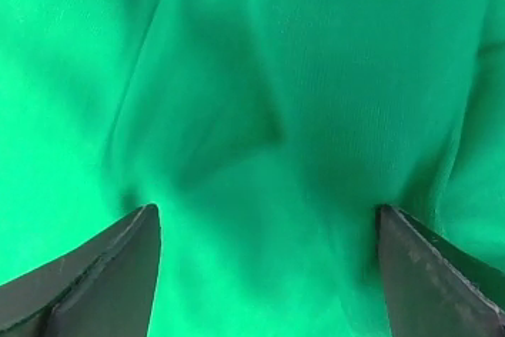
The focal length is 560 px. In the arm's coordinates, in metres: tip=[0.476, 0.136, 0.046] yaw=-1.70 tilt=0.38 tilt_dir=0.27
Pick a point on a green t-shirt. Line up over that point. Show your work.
Green t-shirt: pixel (271, 19)
Spot straight below the gripper: (272, 196)
Offset right in the picture ≈ 0.000 m
Offset up in the picture ≈ 0.049 m
Picture right, in the arm's axes = (cos(yaw), sin(yaw)) = (cos(-1.70), sin(-1.70)) = (-0.129, -0.992)
Picture up, in the arm's axes = (-sin(yaw), cos(yaw)) = (0.992, -0.129)
Move = offset right · picture right + offset up · picture up = 0.000 · (-0.129, -0.992) + 0.049 · (0.992, -0.129) = (0.049, -0.006) m
Goal = tip + move = (0.476, 0.136) + (0.049, -0.006) = (0.525, 0.130) m
Length of the move = √(0.049² + (-0.006)²) = 0.049 m
Already lined up (within 0.02 m)? 0.049 ≥ 0.02, so no
